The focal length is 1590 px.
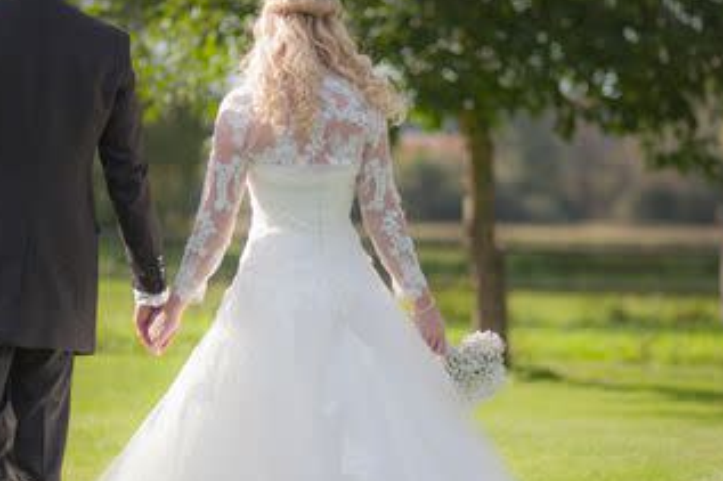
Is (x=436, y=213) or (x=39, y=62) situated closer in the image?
(x=39, y=62)

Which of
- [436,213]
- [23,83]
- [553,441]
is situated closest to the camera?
[23,83]

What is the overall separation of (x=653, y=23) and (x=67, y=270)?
1033cm

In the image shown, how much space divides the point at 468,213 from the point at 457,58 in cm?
283

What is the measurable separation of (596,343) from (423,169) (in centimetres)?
3541

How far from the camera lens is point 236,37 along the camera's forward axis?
14722 mm

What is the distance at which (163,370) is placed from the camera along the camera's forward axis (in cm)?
1530

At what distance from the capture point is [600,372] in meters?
17.0

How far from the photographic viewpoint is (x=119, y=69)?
4869 mm

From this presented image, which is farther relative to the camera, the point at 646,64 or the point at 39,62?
the point at 646,64

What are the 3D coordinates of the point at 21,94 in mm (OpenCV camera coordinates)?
(-1003, -431, 4652)

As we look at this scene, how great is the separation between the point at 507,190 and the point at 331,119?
191 ft

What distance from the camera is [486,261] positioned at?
52.9ft

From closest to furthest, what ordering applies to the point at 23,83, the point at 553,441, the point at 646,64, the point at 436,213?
the point at 23,83, the point at 553,441, the point at 646,64, the point at 436,213

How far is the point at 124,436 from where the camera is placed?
1062 cm

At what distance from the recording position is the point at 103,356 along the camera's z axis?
16.5 meters

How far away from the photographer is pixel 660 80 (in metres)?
14.8

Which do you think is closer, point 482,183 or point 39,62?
point 39,62

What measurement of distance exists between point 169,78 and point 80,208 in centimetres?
1106

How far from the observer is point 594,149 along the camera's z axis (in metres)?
65.5

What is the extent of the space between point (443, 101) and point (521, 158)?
52.5 meters

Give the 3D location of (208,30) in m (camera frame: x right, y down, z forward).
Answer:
(-1.41, -1.94, 14.58)

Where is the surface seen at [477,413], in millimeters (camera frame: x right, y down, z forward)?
(910, 1358, 12513)
